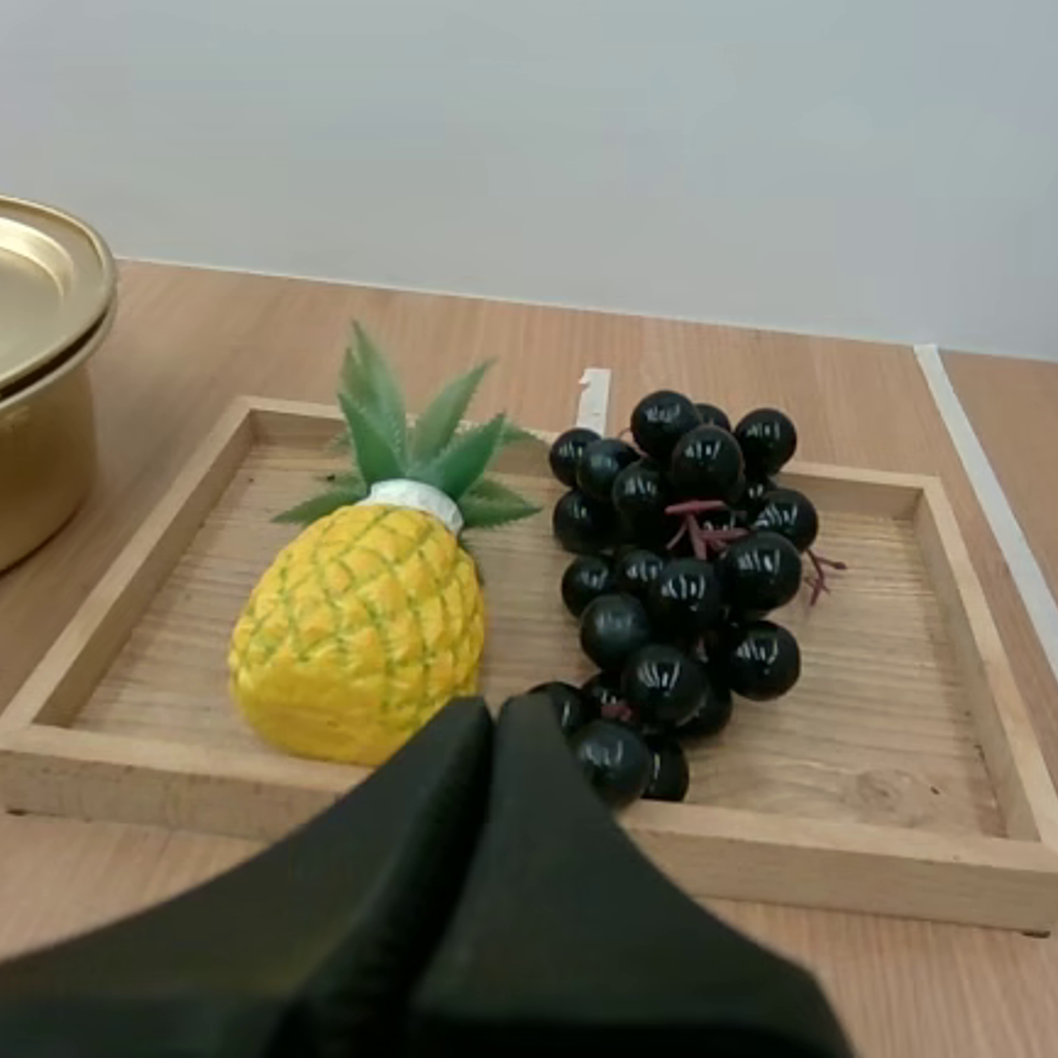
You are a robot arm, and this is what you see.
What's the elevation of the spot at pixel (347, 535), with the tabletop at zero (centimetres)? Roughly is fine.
6

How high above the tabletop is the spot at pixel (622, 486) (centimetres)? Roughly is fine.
5

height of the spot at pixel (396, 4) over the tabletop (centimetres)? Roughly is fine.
13

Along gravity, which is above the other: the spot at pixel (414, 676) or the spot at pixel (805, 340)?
spot at pixel (414, 676)

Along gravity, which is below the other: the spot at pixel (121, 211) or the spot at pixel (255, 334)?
spot at pixel (255, 334)

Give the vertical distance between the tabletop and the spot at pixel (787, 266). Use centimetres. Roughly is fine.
3

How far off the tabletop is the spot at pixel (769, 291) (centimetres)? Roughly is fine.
2

